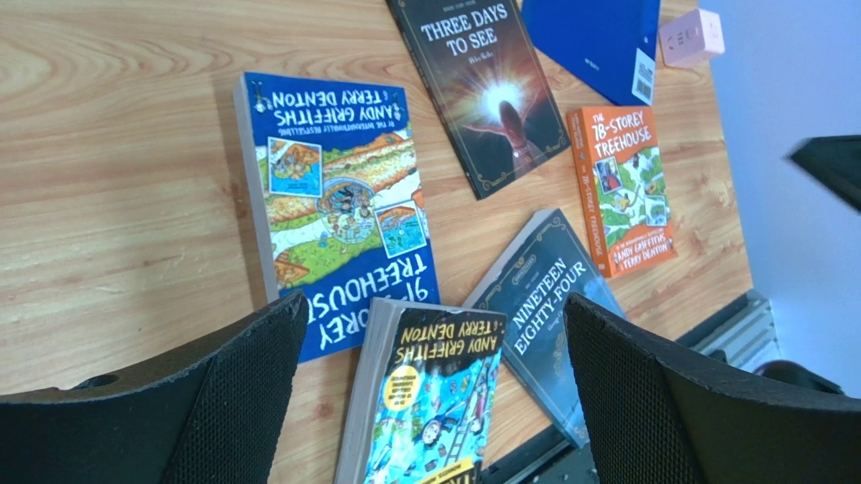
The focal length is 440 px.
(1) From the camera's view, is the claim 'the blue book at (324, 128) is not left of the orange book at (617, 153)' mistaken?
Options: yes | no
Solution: yes
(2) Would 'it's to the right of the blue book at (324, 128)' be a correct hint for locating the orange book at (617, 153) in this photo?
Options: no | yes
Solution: yes
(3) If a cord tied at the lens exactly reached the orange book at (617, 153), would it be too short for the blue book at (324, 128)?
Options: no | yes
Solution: no
